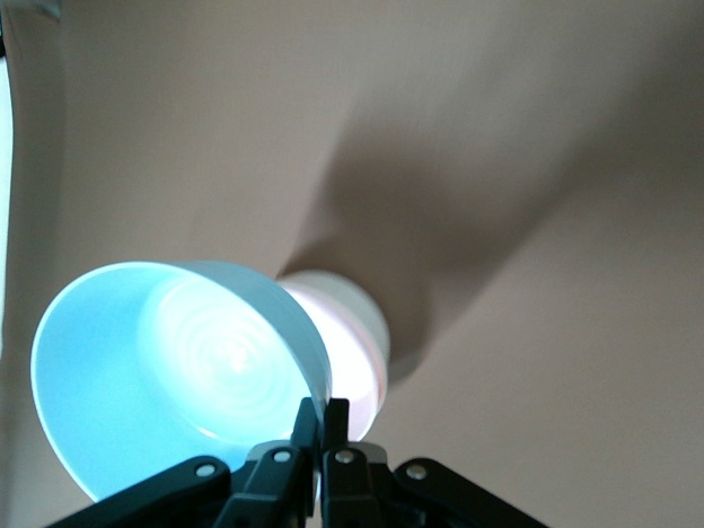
### how much behind point 300,327 is the blue bowl at 161,367
In centimetres, please.
3.7 cm

### Guess how far the whitish outer wall at 354,304 is from the lens. In centimetres, please.
27.7 cm

### How far away does point 172,152 sit from the point where this was shot (centimetres)?
31.6 cm

### Give an estimate of the distance between the blue bowl at 161,367 and the whitish outer wall at 354,304. In centimetres, please.
12.3 cm

